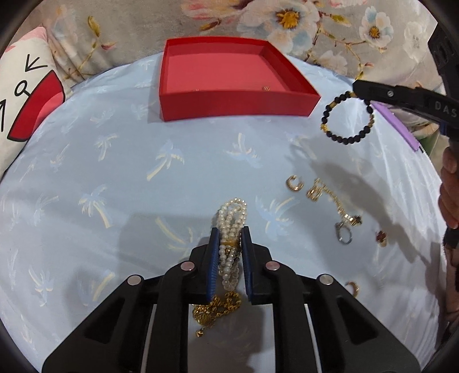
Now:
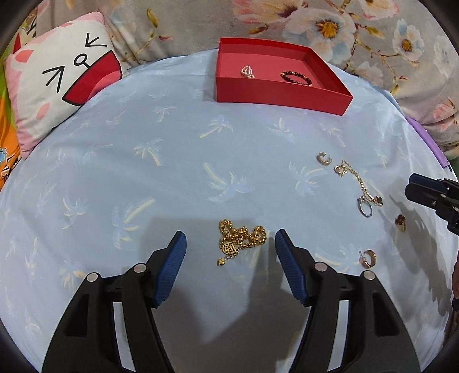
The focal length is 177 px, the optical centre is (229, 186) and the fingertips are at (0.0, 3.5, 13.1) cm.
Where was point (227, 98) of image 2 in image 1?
[175, 115]
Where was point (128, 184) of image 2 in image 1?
[83, 254]
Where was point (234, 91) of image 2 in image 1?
[183, 107]
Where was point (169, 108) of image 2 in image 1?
[112, 137]
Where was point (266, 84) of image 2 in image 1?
[219, 94]
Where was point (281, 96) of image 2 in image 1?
[238, 105]
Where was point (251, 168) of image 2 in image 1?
[211, 215]
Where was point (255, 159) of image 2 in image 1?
[214, 200]
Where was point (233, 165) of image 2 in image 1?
[190, 213]
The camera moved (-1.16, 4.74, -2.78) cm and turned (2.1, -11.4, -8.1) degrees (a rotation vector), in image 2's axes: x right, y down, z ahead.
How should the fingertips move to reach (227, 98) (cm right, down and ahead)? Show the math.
Match in image 1: (175, 115)
Lens distortion: too large to triangulate
Estimated depth ≈ 25.5 cm
Right of the camera ≈ -0.4 cm
Down from the camera ≈ -13.9 cm
Offset = (right, down, depth) − fingertips = (-0.4, -13.9, 25.5) − (0.0, 3.5, 13.1) = (-0.4, -17.4, 12.4) cm
Would closing now pinch that exact spot? no
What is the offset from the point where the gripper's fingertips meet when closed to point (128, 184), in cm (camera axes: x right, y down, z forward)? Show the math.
Match in image 1: (83, 254)
Lens distortion: too large to triangulate
Estimated depth ≈ 15.5 cm
Right of the camera ≈ -10.0 cm
Down from the camera ≈ -0.1 cm
Offset = (right, down, depth) − fingertips = (-10.0, -0.1, 15.5) − (0.0, 3.5, 13.1) = (-10.0, -3.6, 2.4) cm
Would closing now pinch that exact spot? no
